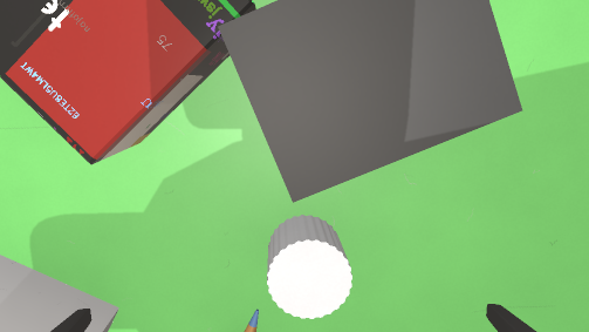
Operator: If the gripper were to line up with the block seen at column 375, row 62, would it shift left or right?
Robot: Right.
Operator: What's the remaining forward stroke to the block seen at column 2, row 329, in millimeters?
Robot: 8mm.
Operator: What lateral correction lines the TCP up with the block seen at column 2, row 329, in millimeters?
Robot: 83mm left.
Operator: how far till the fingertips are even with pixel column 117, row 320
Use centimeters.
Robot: 4cm.
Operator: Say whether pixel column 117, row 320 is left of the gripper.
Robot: Yes.
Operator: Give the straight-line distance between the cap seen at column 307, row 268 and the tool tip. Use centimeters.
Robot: 2cm.
